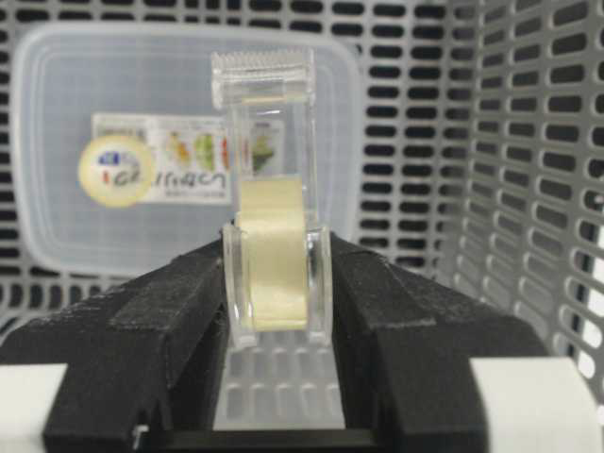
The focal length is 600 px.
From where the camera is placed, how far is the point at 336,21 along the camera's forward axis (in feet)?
1.413

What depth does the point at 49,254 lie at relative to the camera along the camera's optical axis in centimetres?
37.6

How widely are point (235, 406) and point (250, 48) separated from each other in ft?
0.710

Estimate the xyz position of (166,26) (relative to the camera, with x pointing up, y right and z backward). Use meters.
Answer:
(0.116, -0.074, -0.355)

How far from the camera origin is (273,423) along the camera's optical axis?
0.354m

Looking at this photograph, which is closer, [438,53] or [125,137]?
[125,137]

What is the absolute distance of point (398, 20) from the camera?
1.422 ft

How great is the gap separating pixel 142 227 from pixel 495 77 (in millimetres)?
266

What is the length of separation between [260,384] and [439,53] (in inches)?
10.66

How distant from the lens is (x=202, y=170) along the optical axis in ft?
1.218

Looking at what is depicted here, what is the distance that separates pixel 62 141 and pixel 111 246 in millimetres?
71

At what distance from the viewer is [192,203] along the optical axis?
0.375 meters

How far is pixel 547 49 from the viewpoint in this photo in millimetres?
350

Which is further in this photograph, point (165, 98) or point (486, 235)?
point (486, 235)

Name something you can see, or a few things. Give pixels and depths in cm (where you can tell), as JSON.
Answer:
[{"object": "tray", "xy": [122, 152], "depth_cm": 36.4}, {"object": "tape dispenser", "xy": [273, 217]}]

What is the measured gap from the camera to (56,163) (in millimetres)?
365

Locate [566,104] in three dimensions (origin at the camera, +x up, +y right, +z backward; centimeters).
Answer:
(8.7, 20.1, -43.7)
